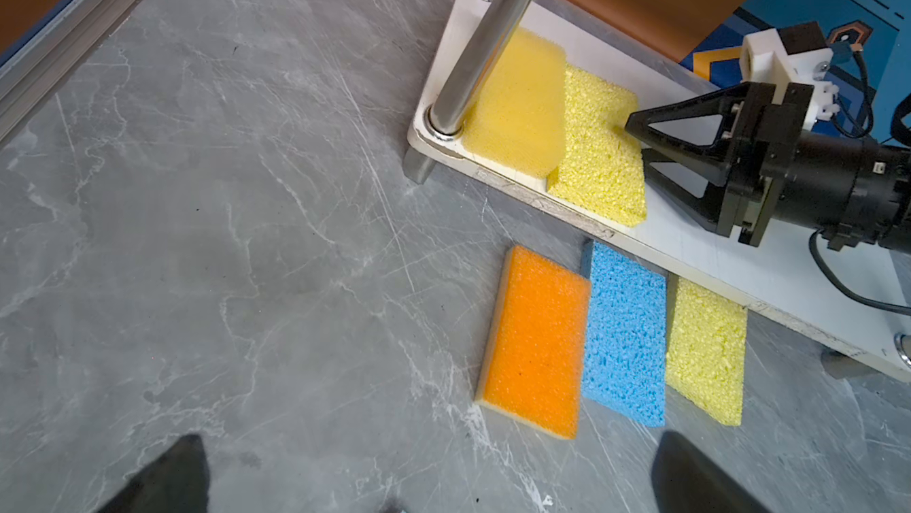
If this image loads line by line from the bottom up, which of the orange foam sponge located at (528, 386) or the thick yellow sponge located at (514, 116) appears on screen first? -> The orange foam sponge
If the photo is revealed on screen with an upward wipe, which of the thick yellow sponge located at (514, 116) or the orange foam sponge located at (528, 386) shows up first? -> The orange foam sponge
